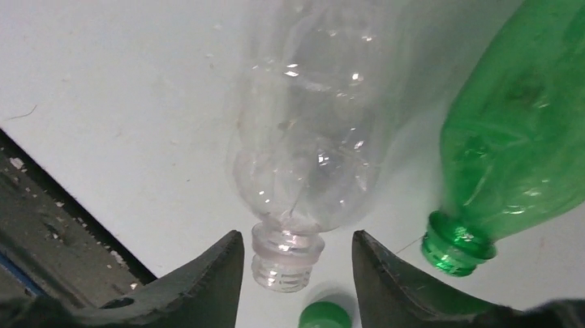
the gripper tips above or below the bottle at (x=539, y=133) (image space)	below
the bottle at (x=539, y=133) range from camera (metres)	0.12
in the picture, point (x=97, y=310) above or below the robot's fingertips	below
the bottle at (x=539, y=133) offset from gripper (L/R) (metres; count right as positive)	0.08
